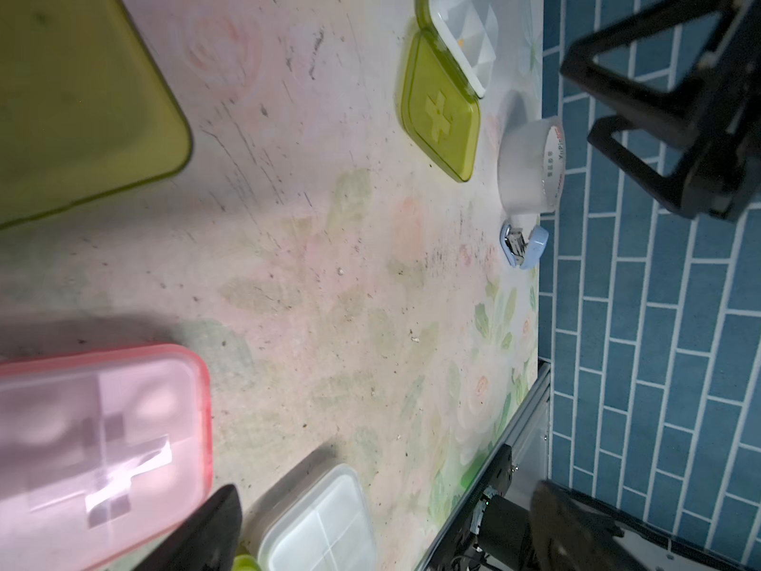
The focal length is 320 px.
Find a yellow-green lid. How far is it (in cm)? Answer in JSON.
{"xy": [441, 113], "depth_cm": 25.6}
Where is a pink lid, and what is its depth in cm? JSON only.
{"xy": [77, 438], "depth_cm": 10.5}
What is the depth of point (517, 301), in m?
0.446
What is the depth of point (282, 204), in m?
0.167
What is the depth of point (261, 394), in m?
0.172
